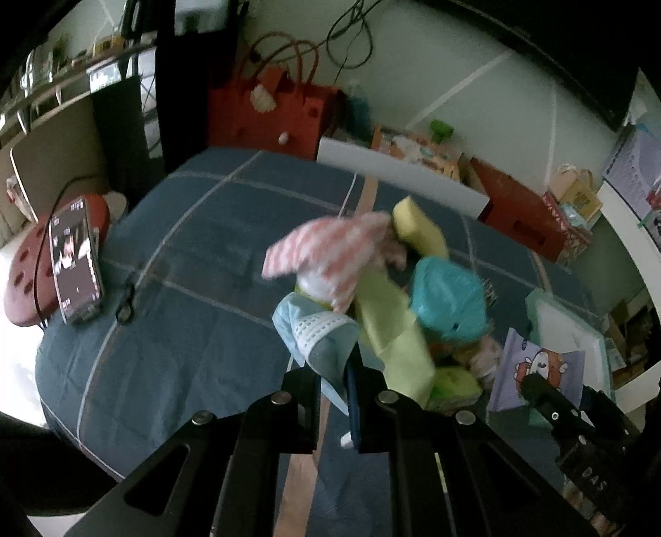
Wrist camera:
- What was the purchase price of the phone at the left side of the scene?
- The photo cannot show its price.
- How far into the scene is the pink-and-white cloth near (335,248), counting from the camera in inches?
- 7.3 inches.
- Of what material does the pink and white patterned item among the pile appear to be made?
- It appears to be made of soft fabric.
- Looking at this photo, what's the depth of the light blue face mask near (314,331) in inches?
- 3.8 inches.
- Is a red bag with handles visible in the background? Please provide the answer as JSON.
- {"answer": "yes"}
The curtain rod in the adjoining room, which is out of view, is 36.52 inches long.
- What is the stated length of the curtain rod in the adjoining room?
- The curtain rod is stated to be 36.52 inches long.
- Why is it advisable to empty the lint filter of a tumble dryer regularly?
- Emptying it maintains good airflow and reduces the risk of fire.
